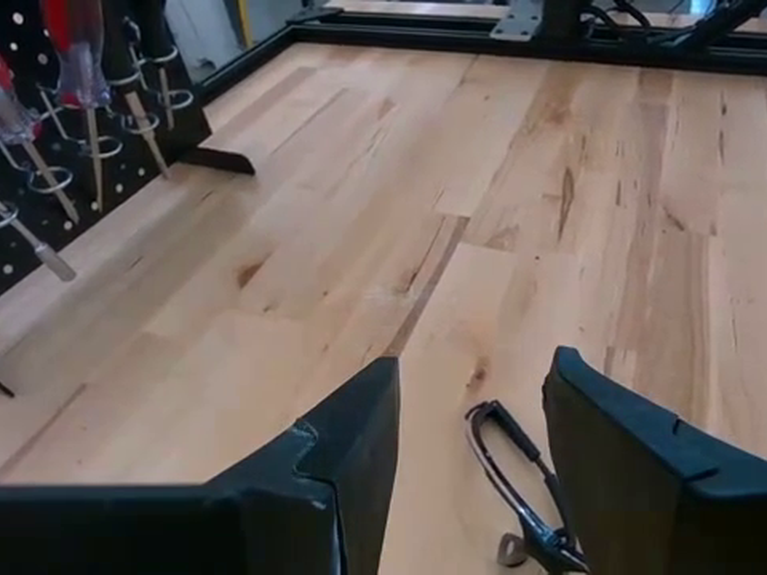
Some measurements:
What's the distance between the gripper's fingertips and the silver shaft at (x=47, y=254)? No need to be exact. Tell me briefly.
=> Close to 36cm.
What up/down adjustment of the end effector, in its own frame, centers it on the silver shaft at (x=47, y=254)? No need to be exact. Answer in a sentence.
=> Shift 4cm down.
